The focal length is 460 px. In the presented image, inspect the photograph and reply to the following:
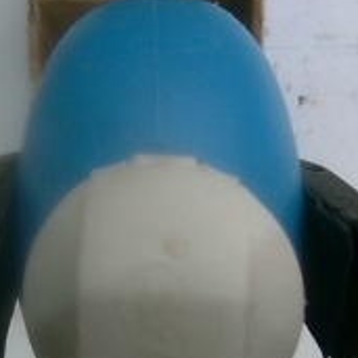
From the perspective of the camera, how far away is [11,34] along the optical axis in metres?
0.349

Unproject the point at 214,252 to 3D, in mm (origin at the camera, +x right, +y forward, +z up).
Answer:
(4, 63, -10)

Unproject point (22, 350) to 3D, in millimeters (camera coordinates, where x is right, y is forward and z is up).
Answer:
(-132, 368, -145)

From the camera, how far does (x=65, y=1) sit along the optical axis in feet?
0.626

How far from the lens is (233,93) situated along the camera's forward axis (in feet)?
0.271

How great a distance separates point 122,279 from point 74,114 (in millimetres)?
33

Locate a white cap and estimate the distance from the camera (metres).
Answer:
(164,288), 0.060 metres

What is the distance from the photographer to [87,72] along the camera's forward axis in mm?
81

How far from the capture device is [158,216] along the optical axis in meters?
0.064

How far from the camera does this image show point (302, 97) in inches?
14.68

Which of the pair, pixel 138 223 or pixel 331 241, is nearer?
pixel 138 223

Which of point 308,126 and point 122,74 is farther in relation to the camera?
point 308,126

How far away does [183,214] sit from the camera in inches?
2.55

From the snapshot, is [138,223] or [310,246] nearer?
[138,223]

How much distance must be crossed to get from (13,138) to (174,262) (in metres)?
0.327

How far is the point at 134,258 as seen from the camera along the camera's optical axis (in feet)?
0.200

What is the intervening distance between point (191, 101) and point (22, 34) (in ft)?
1.044
